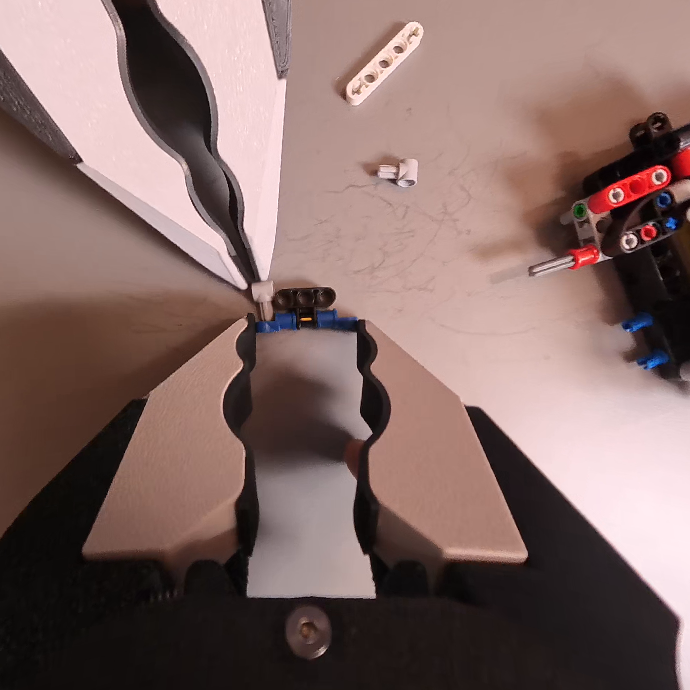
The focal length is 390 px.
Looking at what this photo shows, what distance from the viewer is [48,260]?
0.14m

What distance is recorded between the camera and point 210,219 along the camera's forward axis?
0.12 m

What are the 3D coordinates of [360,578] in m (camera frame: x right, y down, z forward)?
(0.005, 0.093, 0.154)

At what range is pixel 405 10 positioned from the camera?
16.4 centimetres

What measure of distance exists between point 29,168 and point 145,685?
181 mm

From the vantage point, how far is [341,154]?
159mm

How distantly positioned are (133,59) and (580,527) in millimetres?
206

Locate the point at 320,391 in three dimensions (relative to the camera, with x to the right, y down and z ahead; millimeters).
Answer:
(-11, 19, 155)

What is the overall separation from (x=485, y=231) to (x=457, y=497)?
0.12 metres

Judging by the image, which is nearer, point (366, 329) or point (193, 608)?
point (193, 608)

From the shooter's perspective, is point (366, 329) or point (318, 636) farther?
point (366, 329)

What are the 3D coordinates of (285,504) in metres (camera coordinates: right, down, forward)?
(-0.024, 0.064, 0.152)

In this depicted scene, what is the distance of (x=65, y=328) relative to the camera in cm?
14.5

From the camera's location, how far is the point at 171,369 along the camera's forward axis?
14.9 centimetres

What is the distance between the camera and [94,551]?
58mm

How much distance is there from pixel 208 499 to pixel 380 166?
136 mm

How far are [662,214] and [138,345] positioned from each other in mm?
193

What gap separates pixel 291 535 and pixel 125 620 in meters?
0.11

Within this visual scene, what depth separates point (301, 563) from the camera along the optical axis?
0.15 meters

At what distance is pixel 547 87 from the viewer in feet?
0.56
